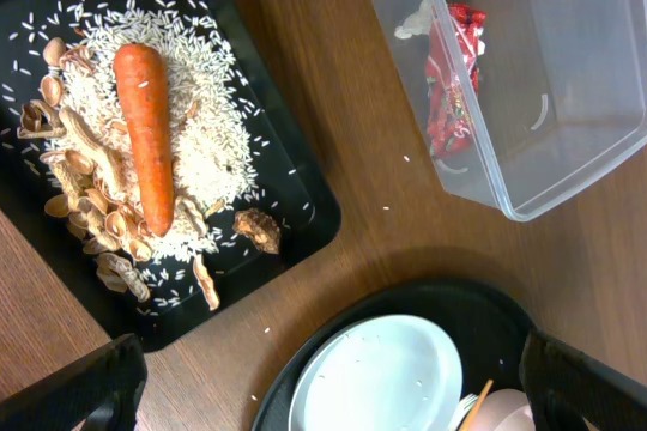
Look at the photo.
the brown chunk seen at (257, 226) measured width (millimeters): 25
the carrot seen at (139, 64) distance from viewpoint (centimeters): 24.9
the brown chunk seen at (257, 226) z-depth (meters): 0.307
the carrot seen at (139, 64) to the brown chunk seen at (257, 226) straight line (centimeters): 13.7
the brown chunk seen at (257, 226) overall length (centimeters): 4.2
